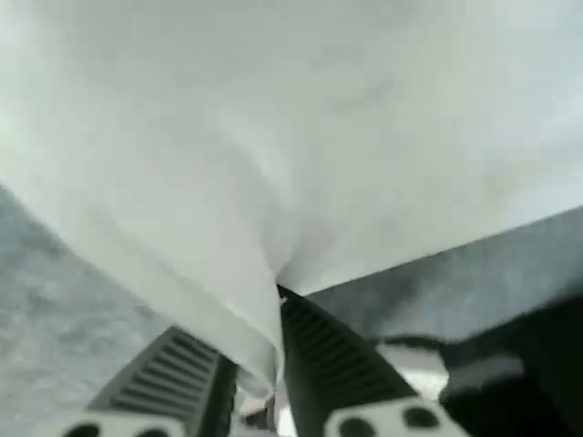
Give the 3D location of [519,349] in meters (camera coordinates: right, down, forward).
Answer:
(0.135, 0.076, 0.243)

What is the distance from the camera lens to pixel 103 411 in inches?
3.46

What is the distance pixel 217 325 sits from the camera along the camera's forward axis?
125 millimetres

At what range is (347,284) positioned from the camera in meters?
0.184

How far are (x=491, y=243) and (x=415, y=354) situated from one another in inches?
3.42

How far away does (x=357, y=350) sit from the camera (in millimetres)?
112

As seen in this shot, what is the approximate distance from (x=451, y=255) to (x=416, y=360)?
0.266 feet

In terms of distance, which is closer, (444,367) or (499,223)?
(499,223)

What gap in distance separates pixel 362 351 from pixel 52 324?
12.1cm

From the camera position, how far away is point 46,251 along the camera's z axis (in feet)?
0.431

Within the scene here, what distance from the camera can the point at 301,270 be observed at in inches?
7.12

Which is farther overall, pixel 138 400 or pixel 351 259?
pixel 351 259

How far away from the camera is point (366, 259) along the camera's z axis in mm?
186

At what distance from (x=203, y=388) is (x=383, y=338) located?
0.139 m

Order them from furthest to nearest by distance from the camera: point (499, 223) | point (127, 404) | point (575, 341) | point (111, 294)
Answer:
point (575, 341) → point (499, 223) → point (111, 294) → point (127, 404)

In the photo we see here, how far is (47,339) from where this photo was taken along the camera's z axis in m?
0.166

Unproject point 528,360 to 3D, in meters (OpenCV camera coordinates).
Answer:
(0.138, 0.082, 0.239)

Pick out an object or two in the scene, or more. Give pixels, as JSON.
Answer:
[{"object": "cloth", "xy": [273, 165]}]
